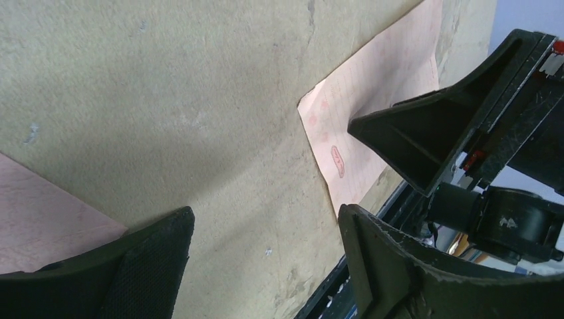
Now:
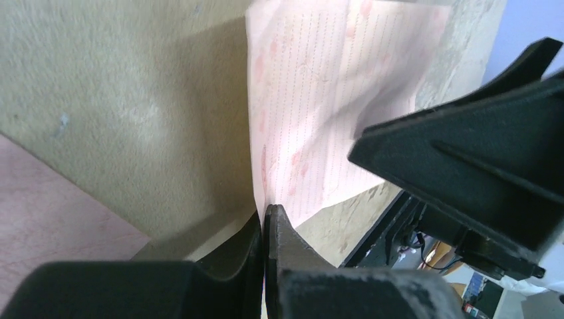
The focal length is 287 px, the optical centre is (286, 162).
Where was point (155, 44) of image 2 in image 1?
[107, 57]
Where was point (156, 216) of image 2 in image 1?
[130, 208]
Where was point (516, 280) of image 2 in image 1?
[535, 264]
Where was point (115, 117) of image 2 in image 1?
[78, 122]
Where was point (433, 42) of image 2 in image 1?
[412, 28]
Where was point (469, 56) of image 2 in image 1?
[463, 39]
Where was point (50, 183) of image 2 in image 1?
[27, 179]
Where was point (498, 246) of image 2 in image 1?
[511, 230]
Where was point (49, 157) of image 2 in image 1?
[23, 158]
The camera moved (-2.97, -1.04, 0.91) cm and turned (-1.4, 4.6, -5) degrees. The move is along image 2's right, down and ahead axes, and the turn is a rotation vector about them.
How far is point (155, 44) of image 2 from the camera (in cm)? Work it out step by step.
In image 1: (107, 57)
Lens distortion: small
With the camera's turn undone = (107, 57) rotated by (1.4, -4.6, 5) degrees = (82, 26)
Disparity in x = 82 - 155 = -73 px
Pixels from centre = 82 - 286 = -204 px
Depth = (focal length * move right - pixels from centre * move ahead) / disparity = (287 * (-2.97) - (-204) * 0.91) / (-73) = (-852.39 - (-185.64)) / (-73) = -666.75 / (-73) = 9.1 cm
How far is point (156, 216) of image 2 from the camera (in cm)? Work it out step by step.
In image 1: (130, 208)
Lens distortion: small
With the camera's turn undone = (130, 208) rotated by (1.4, -4.6, 5) degrees = (96, 188)
Disparity in x = 96 - 156 = -60 px
Pixels from centre = 96 - 286 = -190 px
Depth = (focal length * move right - pixels from centre * move ahead) / disparity = (287 * (-2.97) - (-190) * 0.91) / (-60) = (-852.39 - (-172.9)) / (-60) = -679.49 / (-60) = 11.3 cm
